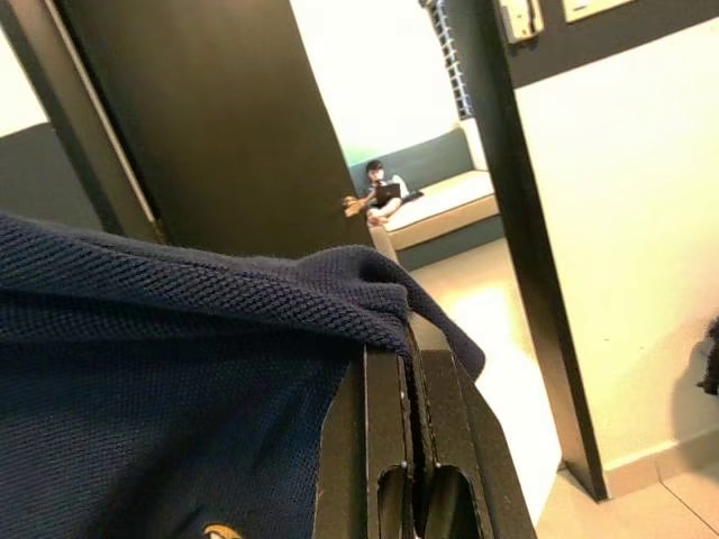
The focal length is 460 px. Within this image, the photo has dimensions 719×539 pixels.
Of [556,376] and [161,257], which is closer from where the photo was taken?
[161,257]

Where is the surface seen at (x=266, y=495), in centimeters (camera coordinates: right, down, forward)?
(-2.1, 5.1, 9.9)

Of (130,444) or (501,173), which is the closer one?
(130,444)

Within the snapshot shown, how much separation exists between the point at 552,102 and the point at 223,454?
886mm

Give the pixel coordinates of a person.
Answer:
(383, 185)

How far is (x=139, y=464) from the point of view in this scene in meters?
0.096

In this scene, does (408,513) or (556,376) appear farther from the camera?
(556,376)

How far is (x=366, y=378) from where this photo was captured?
2.84 inches

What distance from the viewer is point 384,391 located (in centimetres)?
7.0

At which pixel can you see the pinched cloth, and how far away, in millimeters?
(337, 281), 84 millimeters

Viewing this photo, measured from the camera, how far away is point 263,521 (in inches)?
3.90

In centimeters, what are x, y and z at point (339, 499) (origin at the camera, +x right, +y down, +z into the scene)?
(-0.3, 3.0, 5.7)

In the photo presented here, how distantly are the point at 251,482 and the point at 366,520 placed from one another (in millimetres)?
31

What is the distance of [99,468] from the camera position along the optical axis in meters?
0.093

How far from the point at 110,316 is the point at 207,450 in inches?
1.42

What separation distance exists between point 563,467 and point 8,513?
1.290 m

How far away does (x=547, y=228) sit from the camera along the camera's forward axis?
87.1cm

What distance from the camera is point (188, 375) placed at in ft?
0.299

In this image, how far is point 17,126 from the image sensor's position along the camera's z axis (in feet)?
2.670
